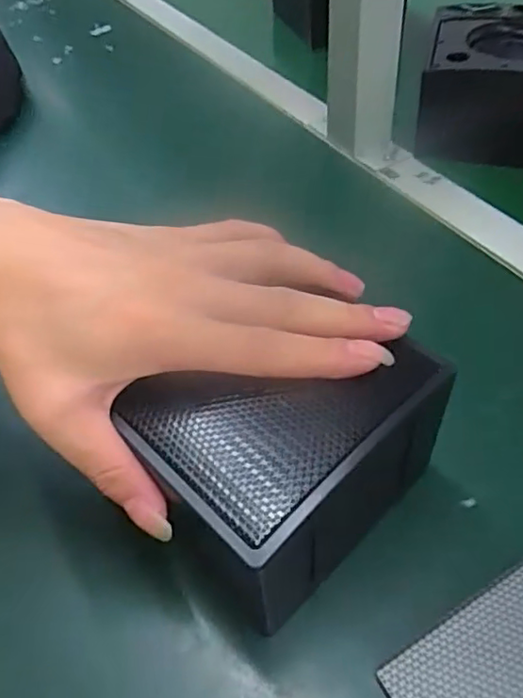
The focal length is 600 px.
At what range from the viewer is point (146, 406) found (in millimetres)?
247

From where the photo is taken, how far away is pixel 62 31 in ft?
2.42

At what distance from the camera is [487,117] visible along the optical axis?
45.9 centimetres

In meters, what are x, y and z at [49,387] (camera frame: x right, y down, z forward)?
(-0.082, 0.015, 0.236)

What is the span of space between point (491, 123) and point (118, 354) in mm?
374

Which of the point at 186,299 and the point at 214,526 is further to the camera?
the point at 186,299

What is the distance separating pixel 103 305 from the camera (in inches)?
9.24

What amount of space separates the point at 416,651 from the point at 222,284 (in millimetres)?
169

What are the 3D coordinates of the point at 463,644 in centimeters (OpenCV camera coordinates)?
(8.2, 12.0, 25.4)

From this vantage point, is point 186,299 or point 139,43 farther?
point 139,43

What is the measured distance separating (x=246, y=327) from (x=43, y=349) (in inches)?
3.14

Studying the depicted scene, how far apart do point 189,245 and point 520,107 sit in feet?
1.06

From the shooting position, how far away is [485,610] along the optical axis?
26.1 cm

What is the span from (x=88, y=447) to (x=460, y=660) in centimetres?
17.1

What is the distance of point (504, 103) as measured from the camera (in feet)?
1.48

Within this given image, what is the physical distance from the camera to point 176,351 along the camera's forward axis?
23.7cm

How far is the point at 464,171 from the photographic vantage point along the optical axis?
1.625 feet

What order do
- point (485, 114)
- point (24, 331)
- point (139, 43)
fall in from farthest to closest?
point (139, 43) > point (485, 114) > point (24, 331)

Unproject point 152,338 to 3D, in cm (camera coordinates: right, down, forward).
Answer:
(-4.2, -0.4, 23.4)

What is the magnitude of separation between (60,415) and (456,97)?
0.38 m

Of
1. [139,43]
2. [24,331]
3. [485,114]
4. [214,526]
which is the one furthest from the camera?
[139,43]

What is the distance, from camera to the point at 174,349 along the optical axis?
0.775 feet

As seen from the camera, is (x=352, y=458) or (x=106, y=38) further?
(x=106, y=38)
